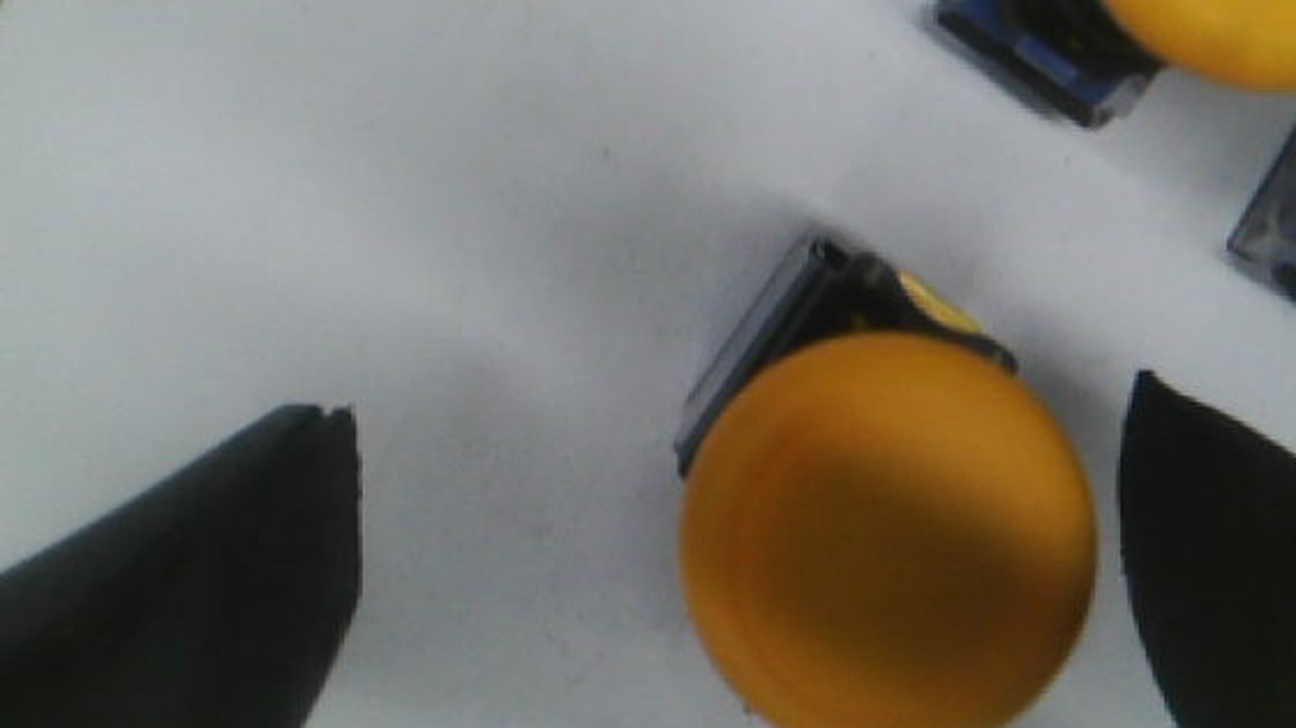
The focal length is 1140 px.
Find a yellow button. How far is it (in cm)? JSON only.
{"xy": [890, 509], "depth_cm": 10.1}
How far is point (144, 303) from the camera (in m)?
0.176
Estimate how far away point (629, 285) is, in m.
0.176
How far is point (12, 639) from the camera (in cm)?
7.0
